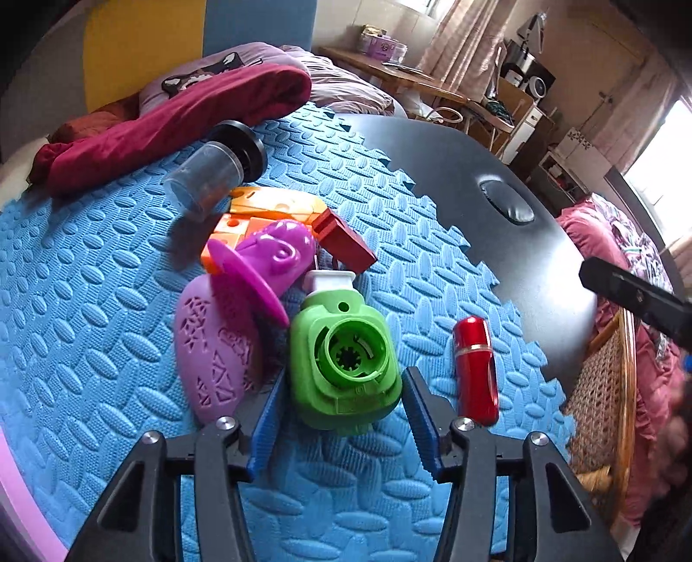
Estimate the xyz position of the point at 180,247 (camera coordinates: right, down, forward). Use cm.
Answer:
(-11.1, -3.7, 15.3)

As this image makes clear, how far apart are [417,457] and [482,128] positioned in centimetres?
209.0

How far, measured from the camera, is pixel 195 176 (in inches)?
5.32

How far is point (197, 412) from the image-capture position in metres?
0.10

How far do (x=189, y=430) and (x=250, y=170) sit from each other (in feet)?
0.56

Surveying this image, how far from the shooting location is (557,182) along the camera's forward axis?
1626 mm

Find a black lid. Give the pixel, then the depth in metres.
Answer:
(249, 150), 0.154 metres

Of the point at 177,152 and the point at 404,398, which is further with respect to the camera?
the point at 177,152

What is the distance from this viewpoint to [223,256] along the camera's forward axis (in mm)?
106

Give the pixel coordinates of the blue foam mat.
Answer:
[87,268]

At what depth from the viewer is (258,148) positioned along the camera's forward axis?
0.15m

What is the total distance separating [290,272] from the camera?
121mm

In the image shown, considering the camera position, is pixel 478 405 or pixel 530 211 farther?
pixel 530 211

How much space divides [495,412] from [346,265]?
0.13 m

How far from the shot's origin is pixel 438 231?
0.23 meters

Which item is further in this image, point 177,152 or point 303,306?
point 177,152

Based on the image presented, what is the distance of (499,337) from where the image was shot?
0.616 feet

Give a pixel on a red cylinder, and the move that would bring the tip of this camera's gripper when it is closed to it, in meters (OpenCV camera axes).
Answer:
(476, 370), offset (0.080, 0.006, 0.011)

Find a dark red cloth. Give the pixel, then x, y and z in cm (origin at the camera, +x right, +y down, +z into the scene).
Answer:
(164,126), at (-17.3, -17.0, 17.0)

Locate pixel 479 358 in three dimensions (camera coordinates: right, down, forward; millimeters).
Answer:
(83, 35, 143)

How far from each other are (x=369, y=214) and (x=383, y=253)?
4.3 cm
